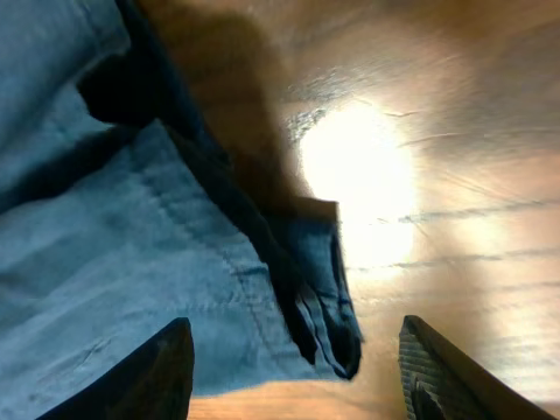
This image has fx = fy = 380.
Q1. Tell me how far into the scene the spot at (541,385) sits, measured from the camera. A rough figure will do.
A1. roughly 160 millimeters

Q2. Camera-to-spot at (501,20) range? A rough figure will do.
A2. roughly 92 millimeters

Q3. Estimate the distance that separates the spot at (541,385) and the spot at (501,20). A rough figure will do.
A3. roughly 154 millimeters

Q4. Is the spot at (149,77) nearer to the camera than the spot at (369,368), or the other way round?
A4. the spot at (149,77)

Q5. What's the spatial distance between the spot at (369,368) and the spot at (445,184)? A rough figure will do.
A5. roughly 109 millimeters

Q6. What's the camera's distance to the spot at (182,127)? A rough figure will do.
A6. roughly 131 millimeters

